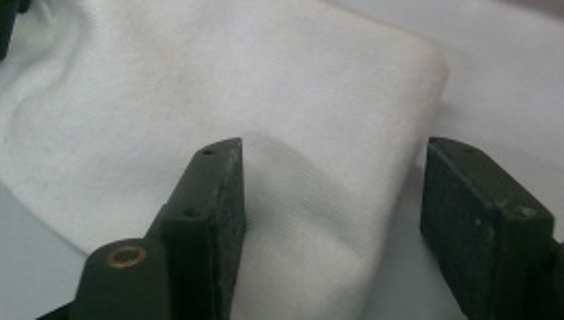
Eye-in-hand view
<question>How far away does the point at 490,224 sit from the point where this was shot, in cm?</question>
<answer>6.8cm.</answer>
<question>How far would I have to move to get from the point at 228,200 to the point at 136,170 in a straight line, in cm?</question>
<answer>3.9cm.</answer>
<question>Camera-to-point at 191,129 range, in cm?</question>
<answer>10.9cm.</answer>
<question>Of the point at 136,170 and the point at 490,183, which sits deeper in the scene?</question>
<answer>The point at 136,170.</answer>
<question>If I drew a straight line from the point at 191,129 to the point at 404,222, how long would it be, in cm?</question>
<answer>5.5cm.</answer>
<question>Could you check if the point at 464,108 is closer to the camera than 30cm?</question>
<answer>Yep.</answer>
